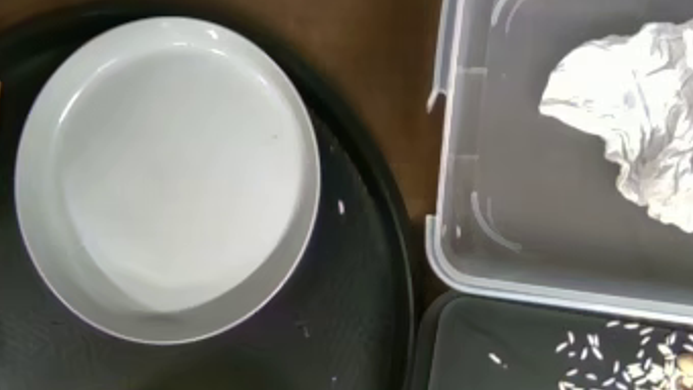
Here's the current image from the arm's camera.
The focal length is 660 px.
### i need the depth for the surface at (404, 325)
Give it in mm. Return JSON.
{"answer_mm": 367}

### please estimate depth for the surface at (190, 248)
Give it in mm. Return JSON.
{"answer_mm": 389}

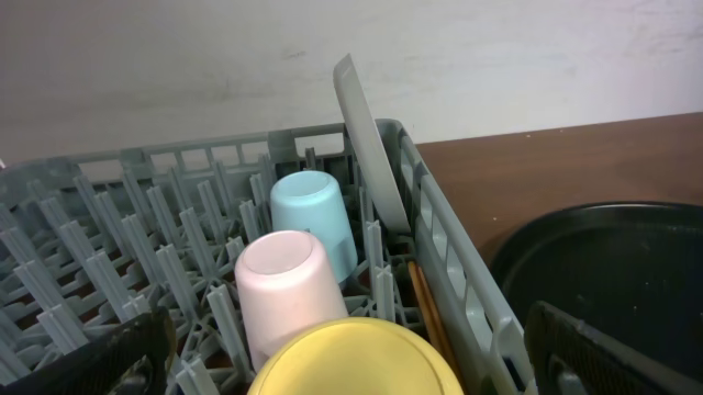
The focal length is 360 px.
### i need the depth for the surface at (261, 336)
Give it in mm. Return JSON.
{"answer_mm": 212}

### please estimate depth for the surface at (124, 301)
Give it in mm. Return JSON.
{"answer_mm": 291}

